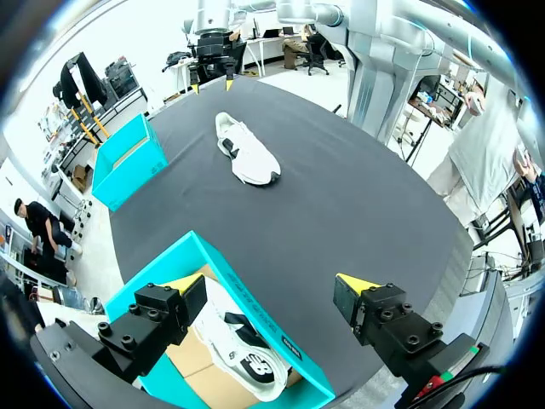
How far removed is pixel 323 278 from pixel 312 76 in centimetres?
339.6

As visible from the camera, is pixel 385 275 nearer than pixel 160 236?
Yes

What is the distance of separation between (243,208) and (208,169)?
0.194 metres

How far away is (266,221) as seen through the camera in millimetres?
442

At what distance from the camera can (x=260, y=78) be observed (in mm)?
2571

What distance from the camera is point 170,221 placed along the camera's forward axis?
0.461 m

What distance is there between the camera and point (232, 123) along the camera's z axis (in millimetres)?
511

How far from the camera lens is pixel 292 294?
354mm

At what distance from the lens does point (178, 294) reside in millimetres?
71

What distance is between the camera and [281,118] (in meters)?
0.640

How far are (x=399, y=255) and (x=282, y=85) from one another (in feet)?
9.325

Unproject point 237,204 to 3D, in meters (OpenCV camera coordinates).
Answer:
(-0.090, -0.013, 0.471)

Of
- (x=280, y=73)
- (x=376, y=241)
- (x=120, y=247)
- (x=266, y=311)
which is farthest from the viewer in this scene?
(x=280, y=73)

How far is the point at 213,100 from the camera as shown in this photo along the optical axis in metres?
0.789

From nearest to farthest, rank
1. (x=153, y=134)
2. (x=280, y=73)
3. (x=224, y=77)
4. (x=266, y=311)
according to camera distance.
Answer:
(x=266, y=311) < (x=153, y=134) < (x=224, y=77) < (x=280, y=73)

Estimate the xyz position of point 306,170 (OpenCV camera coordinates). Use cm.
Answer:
(10.1, -11.0, 50.7)

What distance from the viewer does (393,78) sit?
1.733ft

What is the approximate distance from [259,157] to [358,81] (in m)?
0.747

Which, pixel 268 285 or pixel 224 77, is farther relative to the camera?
pixel 224 77

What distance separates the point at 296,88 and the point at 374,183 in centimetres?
249.9

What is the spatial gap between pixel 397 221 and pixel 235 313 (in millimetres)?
461

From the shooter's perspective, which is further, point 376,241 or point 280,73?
point 280,73

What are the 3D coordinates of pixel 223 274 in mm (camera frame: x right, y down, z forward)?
(-77, 106, 270)
